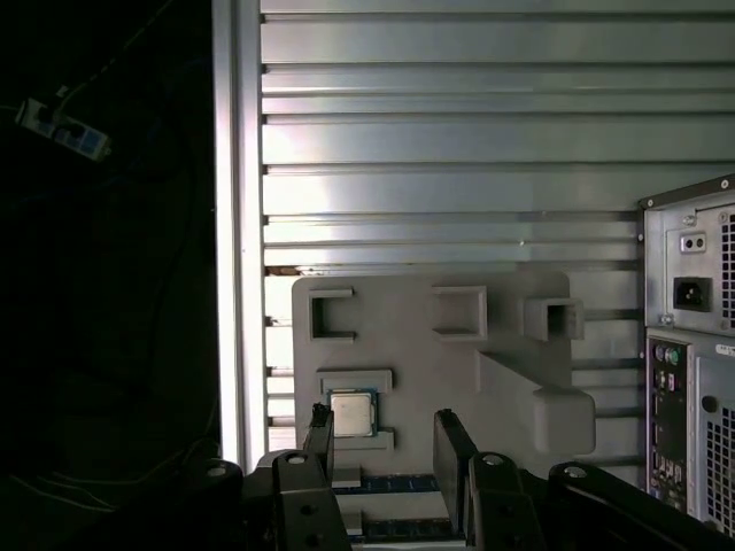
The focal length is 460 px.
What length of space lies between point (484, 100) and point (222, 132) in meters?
0.21

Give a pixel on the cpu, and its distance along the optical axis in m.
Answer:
(351, 413), 0.341 m

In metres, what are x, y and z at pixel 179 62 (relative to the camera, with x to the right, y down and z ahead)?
(-0.487, -0.582, 1.183)

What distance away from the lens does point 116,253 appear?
1.18 metres

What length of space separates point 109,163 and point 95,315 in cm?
39.9

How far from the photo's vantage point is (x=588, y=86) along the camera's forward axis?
1.177ft

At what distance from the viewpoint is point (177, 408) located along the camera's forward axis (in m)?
1.20

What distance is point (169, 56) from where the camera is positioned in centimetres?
118.3

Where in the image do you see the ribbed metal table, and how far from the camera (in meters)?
[448, 138], 0.359 meters

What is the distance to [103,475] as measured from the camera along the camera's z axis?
120.4 cm

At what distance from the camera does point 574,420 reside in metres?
0.22

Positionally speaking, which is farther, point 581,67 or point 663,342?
point 581,67

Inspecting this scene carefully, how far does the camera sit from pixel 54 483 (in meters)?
1.20

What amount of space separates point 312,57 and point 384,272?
0.18m

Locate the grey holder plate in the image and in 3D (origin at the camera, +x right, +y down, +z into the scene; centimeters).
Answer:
[505, 293], at (11.0, 0.7, 35.7)

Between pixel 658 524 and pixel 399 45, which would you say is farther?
pixel 399 45

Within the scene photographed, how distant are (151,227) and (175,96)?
0.35 m

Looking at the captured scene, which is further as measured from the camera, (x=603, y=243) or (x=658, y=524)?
(x=603, y=243)

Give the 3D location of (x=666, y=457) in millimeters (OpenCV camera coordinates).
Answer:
(221, 127, 329)

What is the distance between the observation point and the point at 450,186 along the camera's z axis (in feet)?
1.18
